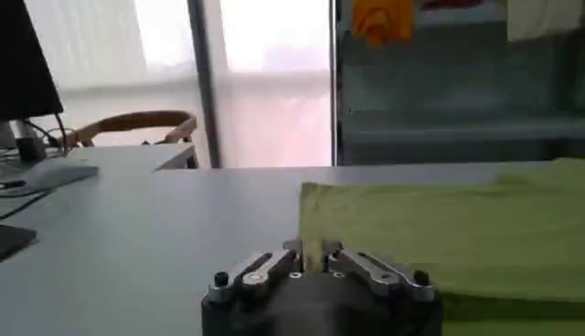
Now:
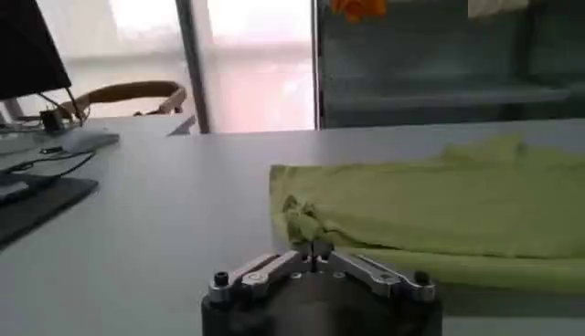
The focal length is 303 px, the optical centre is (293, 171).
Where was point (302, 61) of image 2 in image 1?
[320, 92]
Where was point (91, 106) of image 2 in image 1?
[98, 135]
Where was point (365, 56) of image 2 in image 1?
[387, 86]
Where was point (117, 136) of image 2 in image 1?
[95, 169]
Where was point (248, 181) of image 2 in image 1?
[237, 240]
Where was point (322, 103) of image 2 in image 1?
[340, 135]
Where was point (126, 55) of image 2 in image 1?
[140, 84]
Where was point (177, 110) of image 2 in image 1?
[186, 140]
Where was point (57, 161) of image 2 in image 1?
[10, 199]
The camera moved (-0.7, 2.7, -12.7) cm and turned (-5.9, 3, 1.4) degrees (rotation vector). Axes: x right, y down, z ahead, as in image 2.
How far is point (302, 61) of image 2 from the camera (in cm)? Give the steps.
Same point in image 1: (320, 92)
Lens distortion: small
With the camera's turn undone = (320, 92) rotated by (5.9, -3, -1.4) degrees = (302, 57)
Disparity in y = 57 - 61 = -4 px, too small to triangulate
Depth by eye ~ 162.5 cm
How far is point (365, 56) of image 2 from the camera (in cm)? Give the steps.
Same point in image 1: (387, 86)
Lens distortion: small
With the camera's turn undone = (387, 86) rotated by (5.9, -3, -1.4) degrees = (370, 51)
Disparity in x = 370 - 365 = 5 px, too small to triangulate
Depth by eye ~ 140.0 cm
